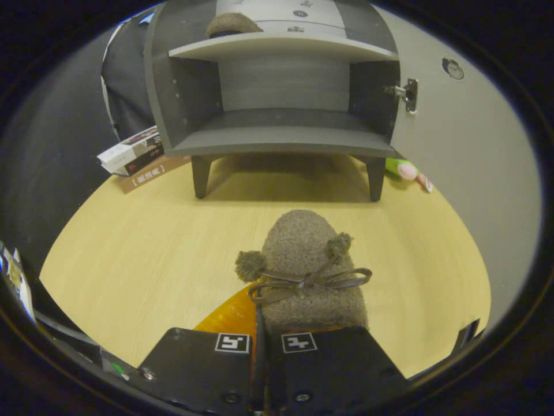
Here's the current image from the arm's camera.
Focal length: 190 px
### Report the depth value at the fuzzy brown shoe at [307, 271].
0.116 m

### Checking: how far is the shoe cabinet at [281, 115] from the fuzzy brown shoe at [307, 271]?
0.364 m

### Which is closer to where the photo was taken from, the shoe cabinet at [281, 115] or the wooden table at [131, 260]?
the wooden table

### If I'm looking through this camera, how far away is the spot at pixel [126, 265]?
0.205 m

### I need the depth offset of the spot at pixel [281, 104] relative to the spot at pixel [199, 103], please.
0.125 m

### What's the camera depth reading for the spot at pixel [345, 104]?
0.405 m

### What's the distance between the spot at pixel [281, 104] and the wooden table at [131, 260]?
0.526 m

